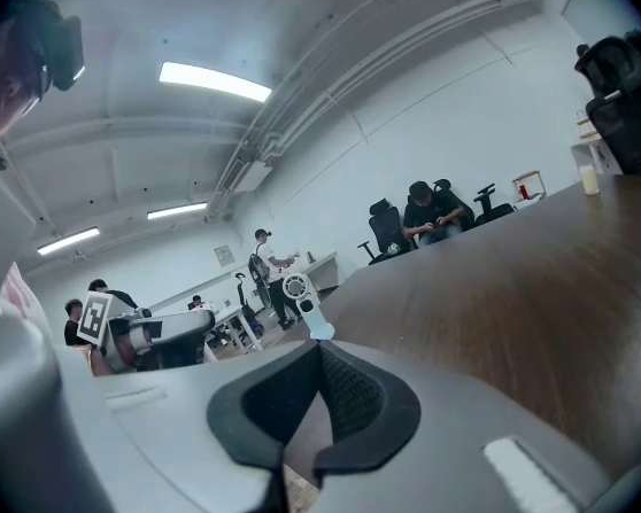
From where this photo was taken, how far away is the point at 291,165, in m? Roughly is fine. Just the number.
3.2

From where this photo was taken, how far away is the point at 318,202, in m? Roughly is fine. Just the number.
3.1

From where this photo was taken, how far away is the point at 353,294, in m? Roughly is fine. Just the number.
0.6

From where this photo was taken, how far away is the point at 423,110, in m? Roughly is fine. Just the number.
1.7

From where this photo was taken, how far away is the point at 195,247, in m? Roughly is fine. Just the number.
4.1

